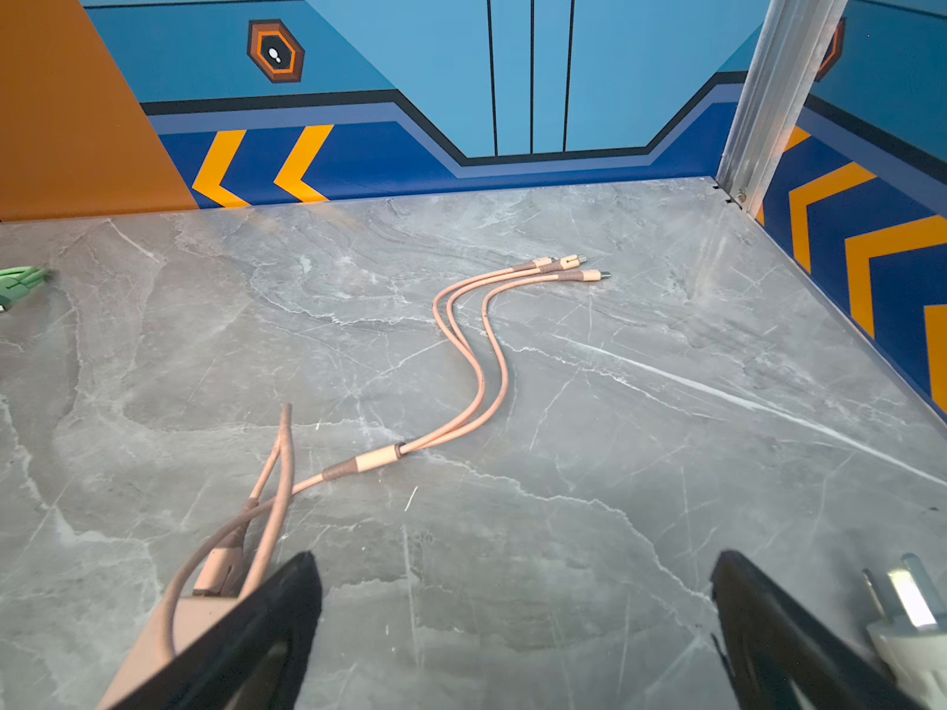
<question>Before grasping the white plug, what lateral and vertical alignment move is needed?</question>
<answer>5.3in right / 2.0in down</answer>
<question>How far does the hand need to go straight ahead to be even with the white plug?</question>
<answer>around 0.6in</answer>
